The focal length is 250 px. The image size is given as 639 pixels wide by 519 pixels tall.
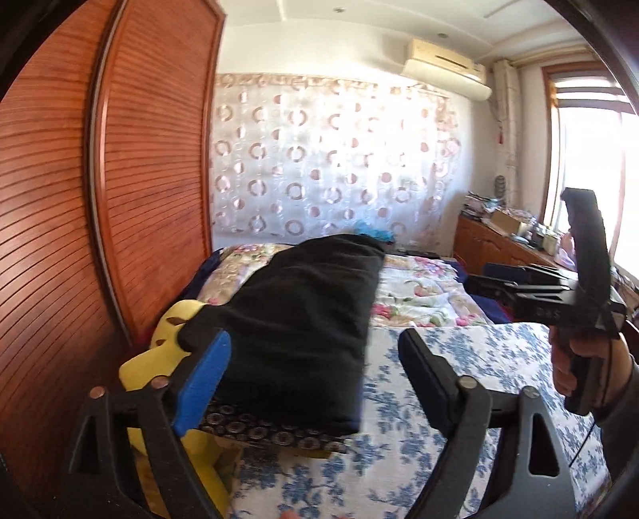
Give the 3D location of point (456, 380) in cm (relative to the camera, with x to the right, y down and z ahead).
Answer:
(5.2, 4.0, 7.2)

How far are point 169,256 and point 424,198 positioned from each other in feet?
6.320

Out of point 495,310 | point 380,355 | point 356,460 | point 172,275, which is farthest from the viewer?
point 495,310

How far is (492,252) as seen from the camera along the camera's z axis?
59.77 inches

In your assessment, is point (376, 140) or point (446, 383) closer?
point (446, 383)

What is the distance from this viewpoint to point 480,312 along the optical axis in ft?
2.940

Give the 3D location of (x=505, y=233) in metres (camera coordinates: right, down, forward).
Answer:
(1.426, -0.269, 1.398)

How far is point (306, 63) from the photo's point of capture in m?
1.442

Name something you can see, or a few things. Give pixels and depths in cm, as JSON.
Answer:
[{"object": "folded black garment", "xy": [304, 331], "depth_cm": 21.5}, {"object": "bed", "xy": [459, 359], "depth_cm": 33.3}]

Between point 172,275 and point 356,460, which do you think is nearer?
point 356,460

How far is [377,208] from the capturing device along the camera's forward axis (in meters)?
1.956

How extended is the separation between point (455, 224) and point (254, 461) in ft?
7.705

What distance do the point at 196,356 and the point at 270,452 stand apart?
20.0cm

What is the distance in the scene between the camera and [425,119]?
5.279 feet

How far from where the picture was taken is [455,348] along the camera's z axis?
14.10 inches

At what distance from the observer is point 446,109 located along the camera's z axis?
5.093 ft

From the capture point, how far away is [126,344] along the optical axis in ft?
1.764

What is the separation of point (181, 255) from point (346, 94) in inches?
65.95
